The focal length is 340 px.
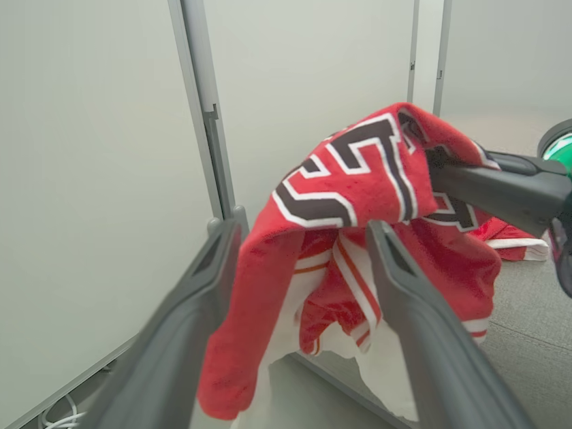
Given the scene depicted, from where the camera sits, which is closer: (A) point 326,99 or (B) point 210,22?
(B) point 210,22

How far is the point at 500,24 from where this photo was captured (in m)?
1.154

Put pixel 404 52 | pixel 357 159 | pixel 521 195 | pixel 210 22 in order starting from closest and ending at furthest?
pixel 357 159, pixel 521 195, pixel 210 22, pixel 404 52

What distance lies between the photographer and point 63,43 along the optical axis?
0.518 m

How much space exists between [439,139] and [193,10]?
27.07 inches

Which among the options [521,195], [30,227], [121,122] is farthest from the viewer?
[121,122]

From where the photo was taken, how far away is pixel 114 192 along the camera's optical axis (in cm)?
64.0

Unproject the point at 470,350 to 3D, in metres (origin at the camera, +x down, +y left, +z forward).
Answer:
(0.025, -0.034, 0.058)

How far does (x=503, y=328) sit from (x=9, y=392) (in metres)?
0.771

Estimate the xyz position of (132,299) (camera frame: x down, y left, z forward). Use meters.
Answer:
(0.178, 0.320, 0.727)

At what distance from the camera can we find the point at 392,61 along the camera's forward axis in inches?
50.77

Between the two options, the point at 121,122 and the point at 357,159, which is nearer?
the point at 357,159

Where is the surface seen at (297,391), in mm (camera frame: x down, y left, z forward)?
(357, -25, 675)

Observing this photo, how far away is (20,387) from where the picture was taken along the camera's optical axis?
0.603 m

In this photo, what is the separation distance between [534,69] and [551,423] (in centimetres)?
128.8

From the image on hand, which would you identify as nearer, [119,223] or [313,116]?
[119,223]

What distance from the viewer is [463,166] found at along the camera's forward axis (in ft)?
0.474

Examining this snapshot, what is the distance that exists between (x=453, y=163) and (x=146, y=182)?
25.30 inches

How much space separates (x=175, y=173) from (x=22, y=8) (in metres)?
0.352

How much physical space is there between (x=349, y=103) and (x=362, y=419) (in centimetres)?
94.6

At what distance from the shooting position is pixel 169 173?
71.5cm

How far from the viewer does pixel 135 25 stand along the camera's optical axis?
1.922ft

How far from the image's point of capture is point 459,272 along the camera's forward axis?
160 millimetres
